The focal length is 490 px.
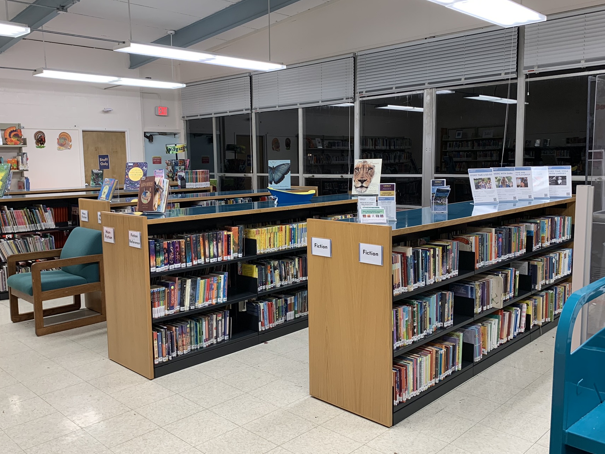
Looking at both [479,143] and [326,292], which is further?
[479,143]

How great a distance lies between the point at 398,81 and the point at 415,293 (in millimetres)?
5053

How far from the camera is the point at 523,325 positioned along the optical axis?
4.30 metres

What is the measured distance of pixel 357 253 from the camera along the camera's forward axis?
2.97 meters

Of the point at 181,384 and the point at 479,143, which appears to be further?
the point at 479,143

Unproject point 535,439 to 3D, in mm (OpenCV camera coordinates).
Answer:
(1311, 1194, 2853)

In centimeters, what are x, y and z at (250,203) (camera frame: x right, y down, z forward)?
(-50, -23, 474)

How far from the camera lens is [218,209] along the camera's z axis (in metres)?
4.20

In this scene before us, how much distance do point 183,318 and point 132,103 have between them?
27.3ft

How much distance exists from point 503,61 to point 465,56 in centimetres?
52

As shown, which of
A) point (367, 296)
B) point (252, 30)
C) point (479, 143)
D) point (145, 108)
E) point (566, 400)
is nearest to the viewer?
point (566, 400)

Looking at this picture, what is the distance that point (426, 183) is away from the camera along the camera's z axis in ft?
23.9

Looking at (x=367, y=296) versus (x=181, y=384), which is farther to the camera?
(x=181, y=384)

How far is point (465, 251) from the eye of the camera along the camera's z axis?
11.9 feet

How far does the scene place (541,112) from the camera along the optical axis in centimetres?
619

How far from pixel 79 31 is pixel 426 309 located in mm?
8550

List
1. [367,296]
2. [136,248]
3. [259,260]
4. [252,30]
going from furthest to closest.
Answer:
[252,30]
[259,260]
[136,248]
[367,296]

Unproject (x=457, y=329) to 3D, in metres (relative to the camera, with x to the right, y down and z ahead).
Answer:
(1.13, 0.75, 3.67)

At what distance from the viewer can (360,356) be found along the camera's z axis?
304 cm

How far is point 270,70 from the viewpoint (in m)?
8.66

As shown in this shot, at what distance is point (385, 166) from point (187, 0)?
13.3 feet

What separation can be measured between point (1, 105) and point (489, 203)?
901 centimetres

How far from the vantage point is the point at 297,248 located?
15.2 feet
